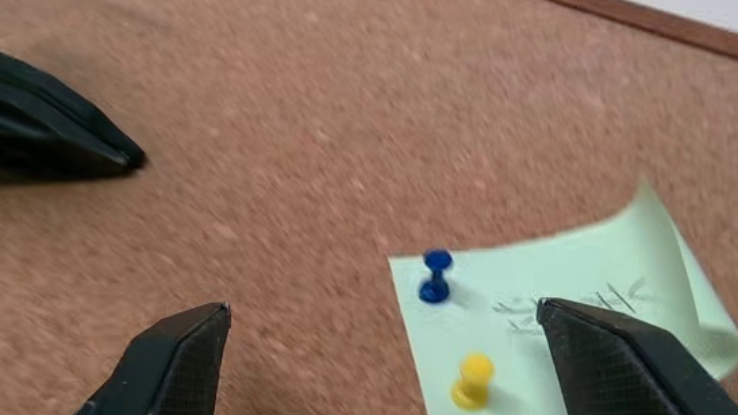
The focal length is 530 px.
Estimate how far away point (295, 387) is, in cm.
11.6
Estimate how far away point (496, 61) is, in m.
0.201
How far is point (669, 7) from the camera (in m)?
0.232
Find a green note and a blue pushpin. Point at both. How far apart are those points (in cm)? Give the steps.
Green note: at (529, 365), depth: about 11.7 cm
Blue pushpin: at (434, 277), depth: about 12.6 cm
Offset across the image: about 2.7 cm
Depth offset = 12.6 - 11.7 = 0.9 cm
Distance = sqrt(offset across the image^2 + depth offset^2) = sqrt(2.7^2 + 0.9^2) = 2.8 cm
